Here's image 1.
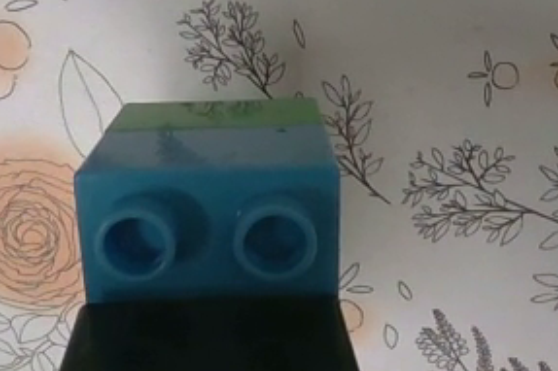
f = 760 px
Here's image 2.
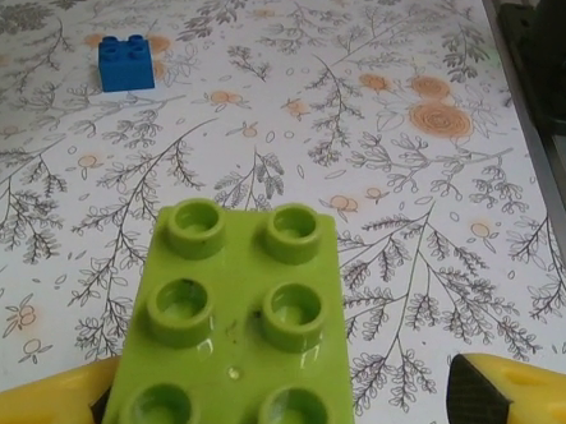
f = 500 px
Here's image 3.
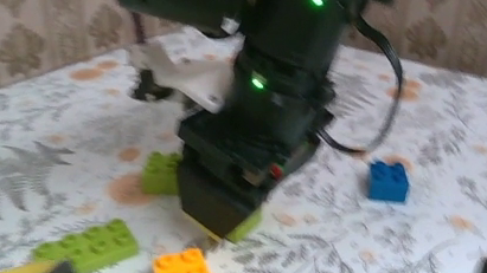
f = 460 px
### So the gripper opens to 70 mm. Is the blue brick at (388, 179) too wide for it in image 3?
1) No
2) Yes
1)

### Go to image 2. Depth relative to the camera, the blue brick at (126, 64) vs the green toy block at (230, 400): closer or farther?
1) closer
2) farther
2)

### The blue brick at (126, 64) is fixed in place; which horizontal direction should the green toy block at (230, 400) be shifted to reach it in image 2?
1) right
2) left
2)

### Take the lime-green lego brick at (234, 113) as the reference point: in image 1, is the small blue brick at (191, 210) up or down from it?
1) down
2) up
1)

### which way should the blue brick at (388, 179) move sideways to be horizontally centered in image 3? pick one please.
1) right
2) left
2)

